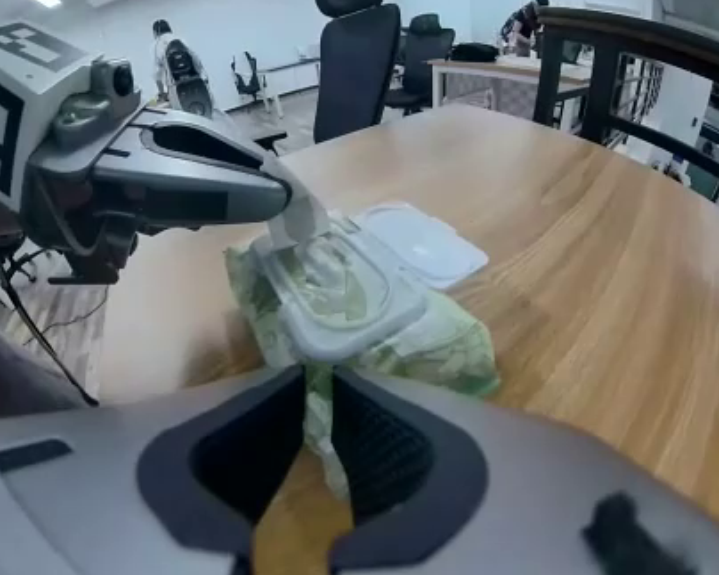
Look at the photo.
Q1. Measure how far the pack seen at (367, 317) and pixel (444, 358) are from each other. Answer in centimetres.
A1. 4.2

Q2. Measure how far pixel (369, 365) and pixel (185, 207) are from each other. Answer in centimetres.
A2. 11.5

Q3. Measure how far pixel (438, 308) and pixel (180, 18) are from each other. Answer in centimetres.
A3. 610.0

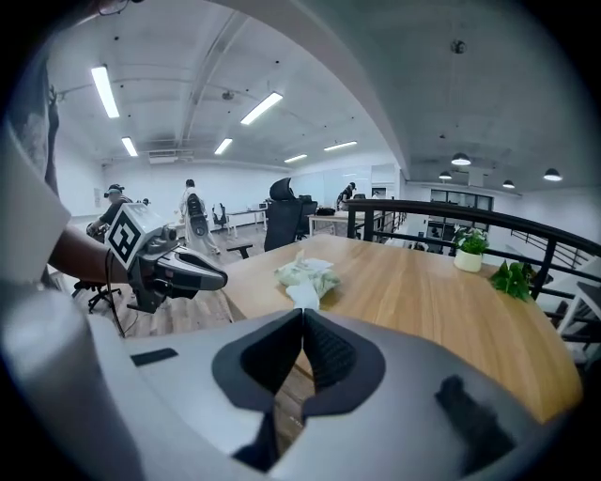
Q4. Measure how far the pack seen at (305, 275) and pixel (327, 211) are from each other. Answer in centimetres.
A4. 200.6

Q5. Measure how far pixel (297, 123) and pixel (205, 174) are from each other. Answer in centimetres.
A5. 389.3

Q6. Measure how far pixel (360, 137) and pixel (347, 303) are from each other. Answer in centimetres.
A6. 585.1

